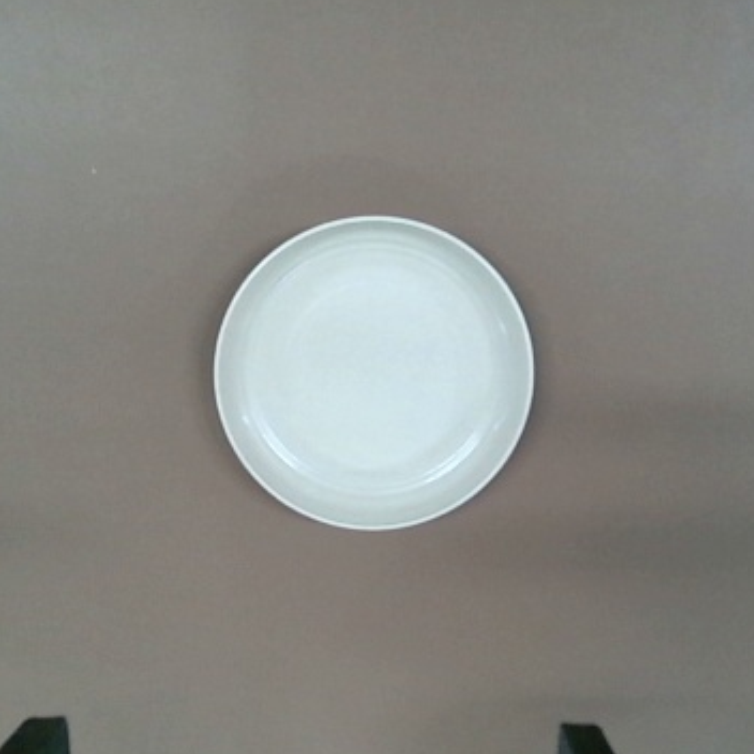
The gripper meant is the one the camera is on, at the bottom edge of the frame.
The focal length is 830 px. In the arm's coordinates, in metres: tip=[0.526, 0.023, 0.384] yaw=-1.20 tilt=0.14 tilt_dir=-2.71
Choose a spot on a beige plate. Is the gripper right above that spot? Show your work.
Beige plate: pixel (371, 373)
Where the gripper would land: (347, 385)
Gap right in the image ≈ 0.016 m
Gap up in the image ≈ 0.008 m
Image right, in the arm's axes = (cos(yaw), sin(yaw)) = (cos(-1.20), sin(-1.20)) = (0.362, -0.932)
Image up, in the arm's axes = (-sin(yaw), cos(yaw)) = (0.932, 0.362)
Move = gap right * image right + gap up * image up = 0.016 * (0.362, -0.932) + 0.008 * (0.932, 0.362) = (0.013, -0.012) m
Goal = tip + move = (0.526, 0.023) + (0.013, -0.012) = (0.539, 0.011) m
Length of the move = sqrt(0.013^2 + (-0.012)^2) = 0.018 m
Lined up (within 0.02 m)? 0.018 < 0.02, so yes
